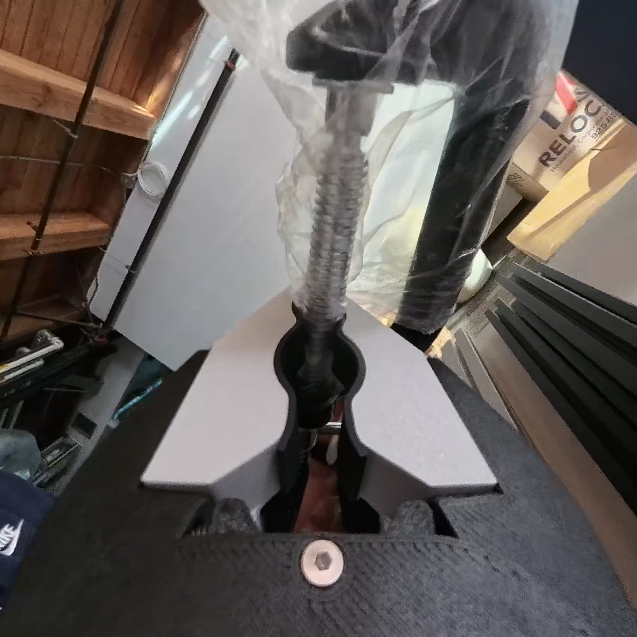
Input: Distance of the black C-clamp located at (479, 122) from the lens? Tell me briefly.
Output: Looks like 8.6 centimetres.
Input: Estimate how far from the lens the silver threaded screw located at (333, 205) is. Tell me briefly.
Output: 8.6 centimetres.
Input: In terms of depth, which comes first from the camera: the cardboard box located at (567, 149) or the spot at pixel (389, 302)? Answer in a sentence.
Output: The spot at pixel (389, 302) is closer to the camera.
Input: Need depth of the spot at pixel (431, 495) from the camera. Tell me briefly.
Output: Approximately 6.4 centimetres.
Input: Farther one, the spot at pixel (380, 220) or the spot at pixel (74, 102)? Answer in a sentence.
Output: The spot at pixel (74, 102) is deeper.
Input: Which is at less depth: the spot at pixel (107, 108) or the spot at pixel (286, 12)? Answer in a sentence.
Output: That's the spot at pixel (286, 12).
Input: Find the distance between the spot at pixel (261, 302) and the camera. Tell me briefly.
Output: Looks like 375.4 centimetres.
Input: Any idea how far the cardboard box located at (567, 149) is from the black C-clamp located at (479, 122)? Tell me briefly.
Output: Looks like 285.7 centimetres.
